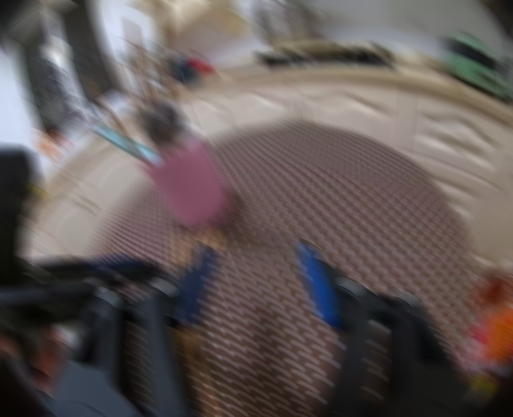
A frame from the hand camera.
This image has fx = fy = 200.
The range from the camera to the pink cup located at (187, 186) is 210 millimetres.
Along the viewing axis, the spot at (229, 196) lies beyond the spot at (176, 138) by 109 millimetres.
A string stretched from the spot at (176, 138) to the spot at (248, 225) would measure 126 millimetres.
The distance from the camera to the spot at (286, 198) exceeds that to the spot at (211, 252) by 139 millimetres.
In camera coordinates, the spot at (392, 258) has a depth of 151 millimetres.
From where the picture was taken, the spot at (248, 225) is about 231 millimetres away.
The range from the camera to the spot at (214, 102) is 945 millimetres.
